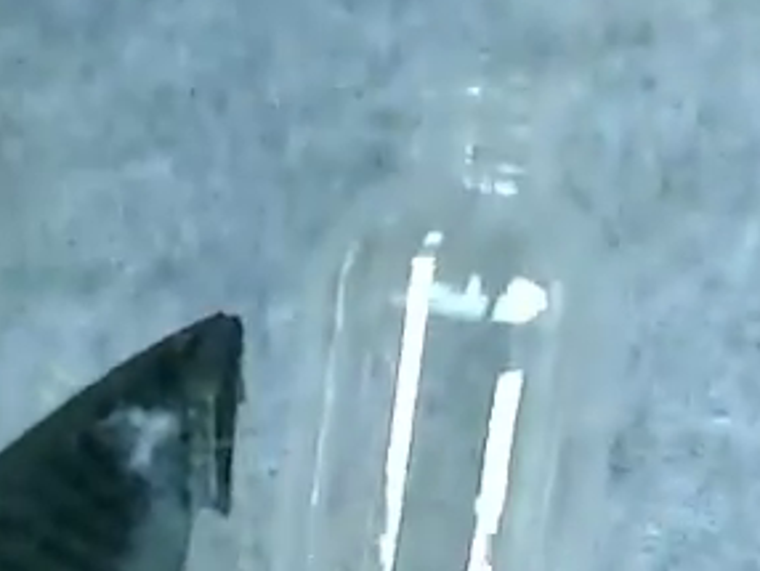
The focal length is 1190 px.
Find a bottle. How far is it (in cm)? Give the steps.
Position in the image: (447, 423)
Endpoints: (290, 412), (604, 448)
Size in pixels = √((604 − 290)² + (448 − 412)²) = 316 px
True size ≈ 4.7 cm
Depth = focal length × true size ÷ size in pixels = 1190 × 4.7 ÷ 316 = 17.7 cm
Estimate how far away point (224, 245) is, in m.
0.174
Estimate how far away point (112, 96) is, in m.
0.170
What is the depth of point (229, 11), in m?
0.167
